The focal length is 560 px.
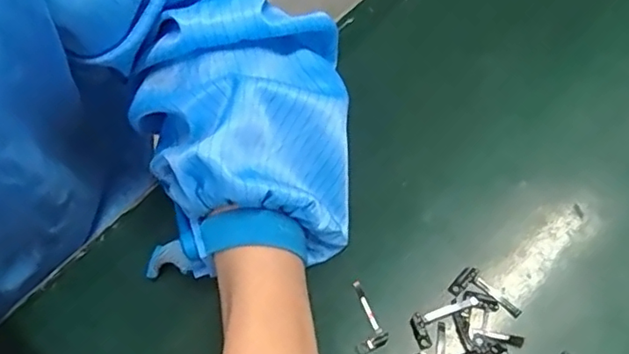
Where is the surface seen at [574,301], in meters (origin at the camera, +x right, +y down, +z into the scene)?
(0.136, 0.065, 0.285)

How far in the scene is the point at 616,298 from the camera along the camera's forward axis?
0.932 ft

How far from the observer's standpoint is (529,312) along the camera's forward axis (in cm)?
28.4

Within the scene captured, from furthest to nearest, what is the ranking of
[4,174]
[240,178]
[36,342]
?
[36,342], [4,174], [240,178]

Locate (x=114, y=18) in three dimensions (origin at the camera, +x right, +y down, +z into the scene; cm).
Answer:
(-9.6, -7.6, 28.3)

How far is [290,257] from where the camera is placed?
27.0 cm

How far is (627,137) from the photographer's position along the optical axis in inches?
14.11

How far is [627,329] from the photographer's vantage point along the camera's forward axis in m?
0.277

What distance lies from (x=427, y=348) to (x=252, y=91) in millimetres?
156

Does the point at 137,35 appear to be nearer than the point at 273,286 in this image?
No

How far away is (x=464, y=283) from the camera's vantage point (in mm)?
296

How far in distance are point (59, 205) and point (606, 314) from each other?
0.313 metres

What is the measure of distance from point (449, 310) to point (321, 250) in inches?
2.99

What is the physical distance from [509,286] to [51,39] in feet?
0.836

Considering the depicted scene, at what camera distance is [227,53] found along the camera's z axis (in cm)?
30.3

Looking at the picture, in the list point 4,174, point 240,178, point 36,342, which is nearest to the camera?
point 240,178

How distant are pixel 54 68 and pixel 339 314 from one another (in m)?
0.187

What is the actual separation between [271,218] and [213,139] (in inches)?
1.85

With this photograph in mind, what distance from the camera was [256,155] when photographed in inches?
10.57

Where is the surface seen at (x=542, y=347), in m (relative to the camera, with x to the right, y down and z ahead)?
(0.116, 0.087, 0.277)

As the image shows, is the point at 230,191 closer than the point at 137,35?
Yes

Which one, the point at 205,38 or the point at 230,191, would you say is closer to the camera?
the point at 230,191

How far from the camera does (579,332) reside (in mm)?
277
